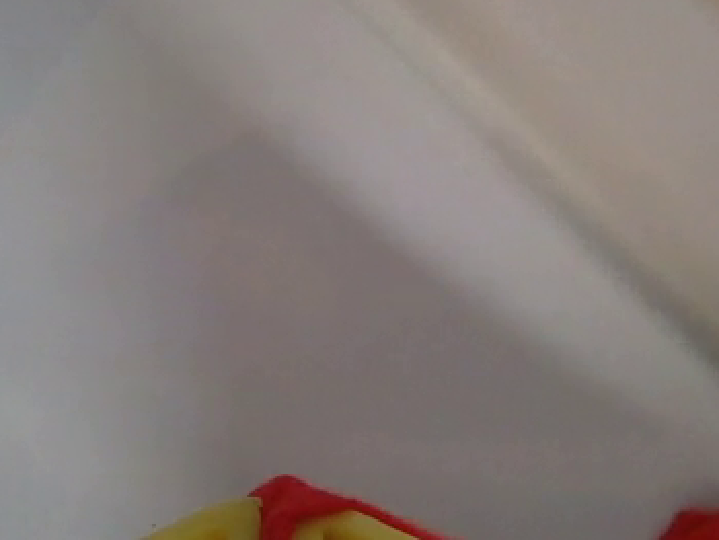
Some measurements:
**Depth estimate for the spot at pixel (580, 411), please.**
Roughly 16.6 inches.

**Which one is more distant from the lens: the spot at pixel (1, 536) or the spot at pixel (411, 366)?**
The spot at pixel (411, 366).

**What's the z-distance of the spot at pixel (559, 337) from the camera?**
Roughly 16.6 inches.

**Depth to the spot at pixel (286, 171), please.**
Roughly 13.2 inches.

